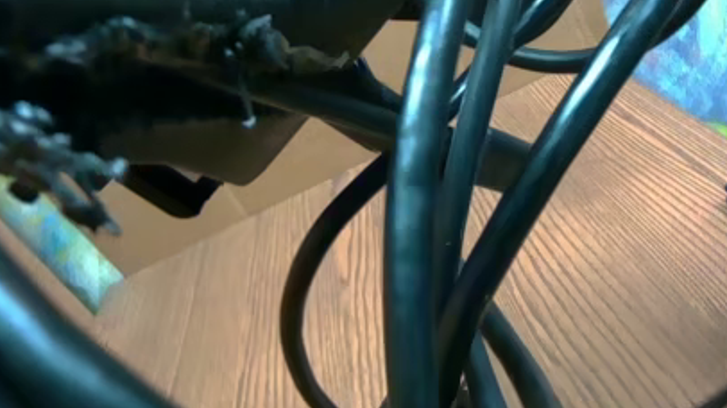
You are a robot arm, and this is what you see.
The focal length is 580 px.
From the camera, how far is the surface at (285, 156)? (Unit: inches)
~34.0in
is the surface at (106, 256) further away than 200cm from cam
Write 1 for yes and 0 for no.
0
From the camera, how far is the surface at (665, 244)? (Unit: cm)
~47.3cm
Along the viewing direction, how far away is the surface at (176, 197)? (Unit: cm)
~13.3cm
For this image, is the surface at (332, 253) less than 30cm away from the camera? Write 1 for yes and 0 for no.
0
